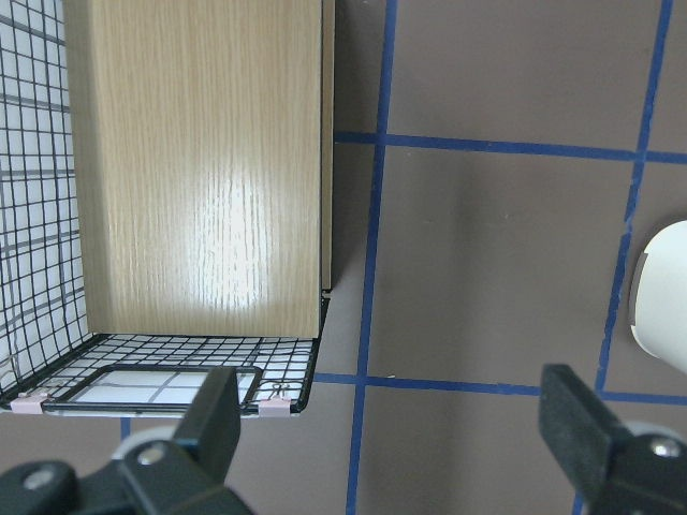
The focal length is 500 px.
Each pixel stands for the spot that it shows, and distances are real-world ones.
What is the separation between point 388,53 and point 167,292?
0.946 feet

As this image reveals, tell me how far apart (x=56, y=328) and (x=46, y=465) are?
1.202ft

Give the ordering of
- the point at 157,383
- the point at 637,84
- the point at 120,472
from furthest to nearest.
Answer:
the point at 637,84 > the point at 157,383 > the point at 120,472

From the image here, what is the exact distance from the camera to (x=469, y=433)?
0.499 m

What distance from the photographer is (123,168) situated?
0.389 metres

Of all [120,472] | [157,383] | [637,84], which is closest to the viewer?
[120,472]

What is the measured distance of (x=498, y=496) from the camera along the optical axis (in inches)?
19.94

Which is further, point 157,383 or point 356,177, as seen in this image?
point 356,177

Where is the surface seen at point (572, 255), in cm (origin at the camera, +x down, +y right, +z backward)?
(-0.1, 21.6, -47.8)

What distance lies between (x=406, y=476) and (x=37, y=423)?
0.379m

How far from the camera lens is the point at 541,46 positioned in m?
0.457

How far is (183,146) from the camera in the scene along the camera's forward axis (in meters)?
0.384

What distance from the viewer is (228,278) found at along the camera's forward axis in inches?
16.03

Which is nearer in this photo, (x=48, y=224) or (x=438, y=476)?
(x=48, y=224)

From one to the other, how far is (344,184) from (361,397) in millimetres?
211

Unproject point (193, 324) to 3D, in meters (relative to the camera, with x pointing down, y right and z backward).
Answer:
(0.057, -0.128, -0.413)

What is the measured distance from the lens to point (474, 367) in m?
0.491

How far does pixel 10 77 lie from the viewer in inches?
14.05

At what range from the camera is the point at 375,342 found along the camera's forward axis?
0.488 meters

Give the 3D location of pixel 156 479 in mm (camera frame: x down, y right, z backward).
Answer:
(41, -35, -91)

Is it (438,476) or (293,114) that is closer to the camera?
(293,114)

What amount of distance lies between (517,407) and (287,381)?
268 millimetres

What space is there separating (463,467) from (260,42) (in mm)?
439
